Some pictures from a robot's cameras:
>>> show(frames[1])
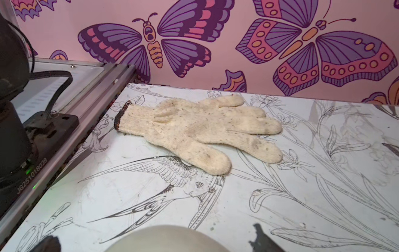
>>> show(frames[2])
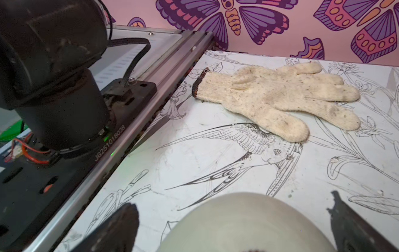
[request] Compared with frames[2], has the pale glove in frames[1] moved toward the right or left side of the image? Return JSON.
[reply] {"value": "left"}
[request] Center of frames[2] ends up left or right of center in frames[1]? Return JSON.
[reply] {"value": "left"}
